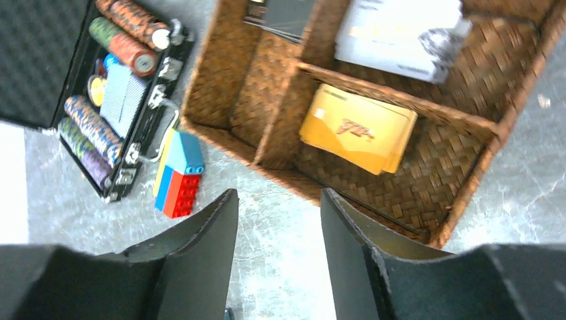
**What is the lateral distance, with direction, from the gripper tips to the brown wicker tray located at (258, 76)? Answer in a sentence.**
The off-center distance of the brown wicker tray from the gripper centerline is 2.7 cm to the left.

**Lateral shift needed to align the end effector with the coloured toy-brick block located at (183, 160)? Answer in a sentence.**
For the fingers to line up with the coloured toy-brick block located at (183, 160), the hand should shift 12.4 cm to the left.

